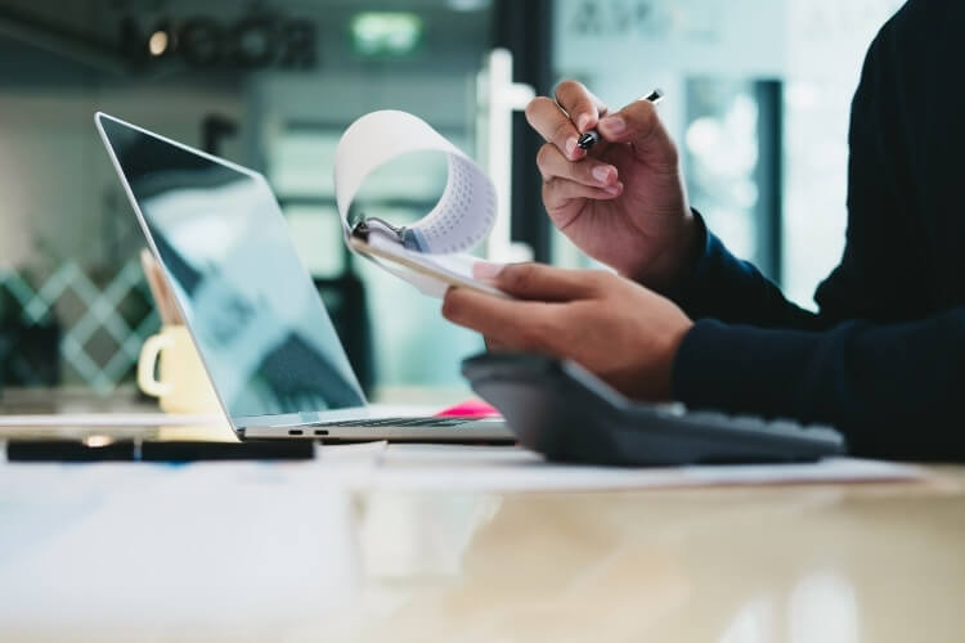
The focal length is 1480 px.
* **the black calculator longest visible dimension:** 0.16 m
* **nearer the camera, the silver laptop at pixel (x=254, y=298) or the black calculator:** the black calculator
